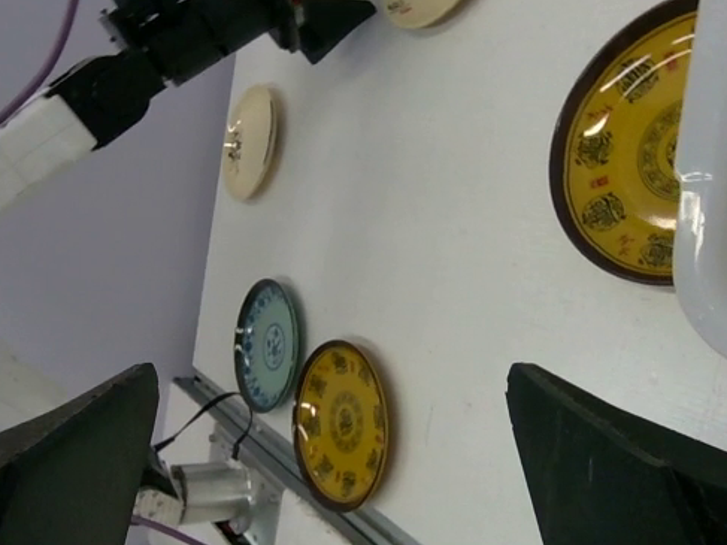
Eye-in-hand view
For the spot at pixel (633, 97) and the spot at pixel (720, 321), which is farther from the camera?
The spot at pixel (633, 97) lies farther out.

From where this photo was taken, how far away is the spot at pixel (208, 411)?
Looks like 78.2 centimetres.

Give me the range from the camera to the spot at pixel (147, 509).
Close to 56.9 centimetres.

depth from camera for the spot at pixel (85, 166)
Somewhere near 80.1 centimetres.

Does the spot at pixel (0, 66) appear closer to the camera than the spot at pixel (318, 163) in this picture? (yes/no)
No.

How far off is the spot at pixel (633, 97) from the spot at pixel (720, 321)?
Roughly 19.0 centimetres.

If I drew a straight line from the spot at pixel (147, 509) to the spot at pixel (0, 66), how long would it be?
Looks like 58.3 centimetres.

